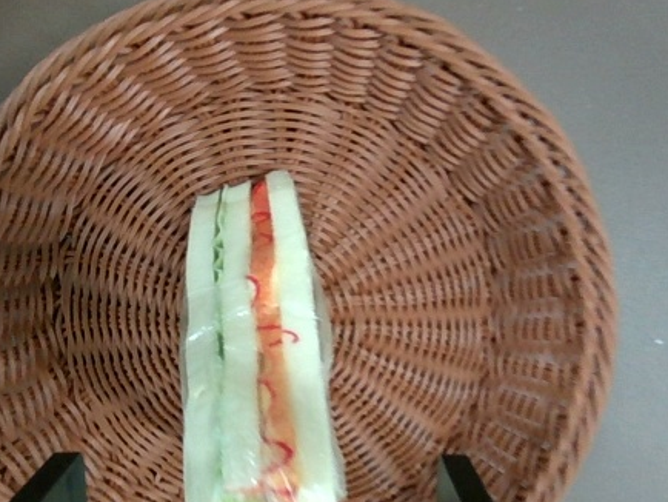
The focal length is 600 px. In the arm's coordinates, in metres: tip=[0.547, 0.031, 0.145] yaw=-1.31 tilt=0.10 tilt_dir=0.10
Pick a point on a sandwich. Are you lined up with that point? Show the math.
Sandwich: pixel (257, 376)
Spot straight below the gripper: (271, 422)
Gap right in the image ≈ -0.006 m
Gap up in the image ≈ 0.012 m
Image right, in the arm's axes = (cos(yaw), sin(yaw)) = (cos(-1.31), sin(-1.31)) = (0.258, -0.966)
Image up, in the arm's axes = (-sin(yaw), cos(yaw)) = (0.966, 0.258)
Move = gap right · image right + gap up · image up = -0.006 · (0.258, -0.966) + 0.012 · (0.966, 0.258) = (0.010, 0.009) m
Target = tip + move = (0.547, 0.031) + (0.010, 0.009) = (0.557, 0.040) m
Distance to move = √(0.010² + 0.009²) = 0.013 m
Lined up (within 0.02 m)? 0.013 < 0.02, so yes
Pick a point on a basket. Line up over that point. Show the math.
Basket: pixel (462, 173)
Spot straight below the gripper: (271, 422)
Gap right in the image ≈ 0.088 m
Gap up in the image ≈ 0.089 m
Image right, in the arm's axes = (cos(yaw), sin(yaw)) = (cos(-1.31), sin(-1.31)) = (0.258, -0.966)
Image up, in the arm's axes = (-sin(yaw), cos(yaw)) = (0.966, 0.258)
Move = gap right · image right + gap up · image up = 0.088 · (0.258, -0.966) + 0.089 · (0.966, 0.258) = (0.109, -0.062) m
Target = tip + move = (0.547, 0.031) + (0.109, -0.062) = (0.656, -0.031) m
Distance to move = √(0.109² + (-0.062)²) = 0.125 m
Already lined up (within 0.02 m)? 0.125 ≥ 0.02, so no
